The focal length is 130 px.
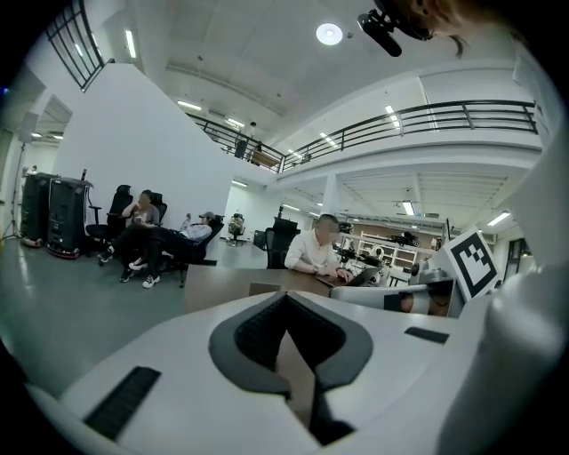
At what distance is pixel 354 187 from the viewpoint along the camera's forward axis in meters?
3.65

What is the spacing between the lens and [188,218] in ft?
6.31

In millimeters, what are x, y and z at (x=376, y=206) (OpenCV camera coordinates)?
(3302, -719, 4288)

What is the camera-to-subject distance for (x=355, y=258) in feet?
7.29

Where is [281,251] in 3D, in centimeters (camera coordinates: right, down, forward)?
(-4.5, 30.0, 155.4)

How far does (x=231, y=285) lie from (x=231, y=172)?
2.49 m

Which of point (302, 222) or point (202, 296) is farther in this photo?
point (302, 222)

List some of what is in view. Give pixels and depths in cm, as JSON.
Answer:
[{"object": "holder", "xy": [265, 288], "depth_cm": 32.6}]

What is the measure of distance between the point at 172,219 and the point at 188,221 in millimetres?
314

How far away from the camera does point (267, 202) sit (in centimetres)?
583.4

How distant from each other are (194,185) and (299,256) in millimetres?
2219

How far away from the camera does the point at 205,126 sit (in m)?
3.23

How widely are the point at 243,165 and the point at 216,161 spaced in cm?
196.5

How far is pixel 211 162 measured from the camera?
220.4cm

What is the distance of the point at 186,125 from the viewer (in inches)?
70.50

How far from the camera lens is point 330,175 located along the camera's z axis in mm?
2806

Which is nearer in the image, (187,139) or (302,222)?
(187,139)
